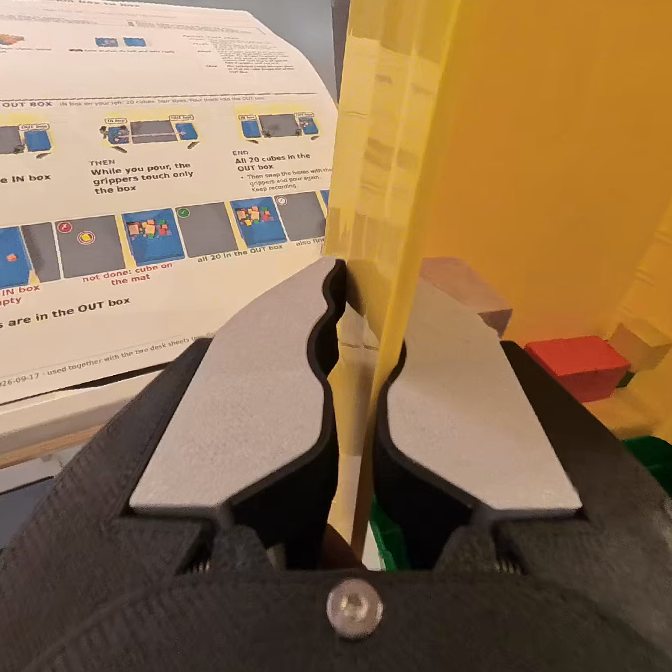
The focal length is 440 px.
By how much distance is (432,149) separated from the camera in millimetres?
68

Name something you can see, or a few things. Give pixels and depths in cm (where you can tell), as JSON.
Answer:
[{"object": "instruction sheet", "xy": [86, 200], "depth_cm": 26.7}, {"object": "pale cube", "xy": [639, 343], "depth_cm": 22.2}, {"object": "wooden cube", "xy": [476, 294]}, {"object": "red cube", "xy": [576, 363], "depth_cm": 20.9}, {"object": "yellow box", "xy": [631, 57], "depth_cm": 16.1}]

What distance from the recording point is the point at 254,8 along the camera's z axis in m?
3.872

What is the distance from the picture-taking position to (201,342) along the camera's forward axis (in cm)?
9.6

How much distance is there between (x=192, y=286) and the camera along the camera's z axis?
0.865 ft

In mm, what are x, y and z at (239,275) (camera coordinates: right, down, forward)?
(-58, -38, 274)

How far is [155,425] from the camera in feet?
0.257

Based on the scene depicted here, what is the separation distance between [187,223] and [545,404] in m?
0.252

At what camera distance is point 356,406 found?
0.374ft

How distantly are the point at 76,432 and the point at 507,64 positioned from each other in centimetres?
24.4

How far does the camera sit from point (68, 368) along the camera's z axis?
0.758ft

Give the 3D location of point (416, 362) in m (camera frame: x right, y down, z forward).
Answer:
(0.016, 0.005, 0.088)

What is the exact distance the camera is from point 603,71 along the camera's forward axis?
16.2 cm

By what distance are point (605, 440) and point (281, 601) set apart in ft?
0.181

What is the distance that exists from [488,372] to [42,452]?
0.220 m
